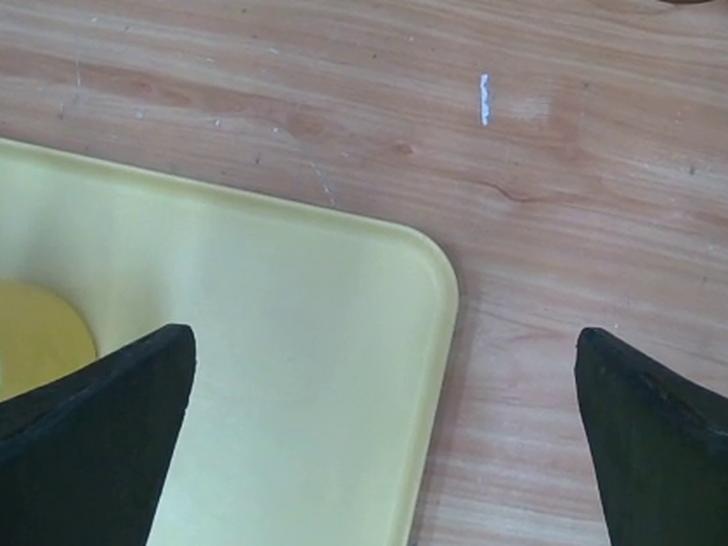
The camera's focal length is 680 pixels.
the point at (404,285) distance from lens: 12.6 inches.
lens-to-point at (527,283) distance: 12.5 inches.
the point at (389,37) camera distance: 13.2 inches.
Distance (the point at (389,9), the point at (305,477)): 9.1 inches.
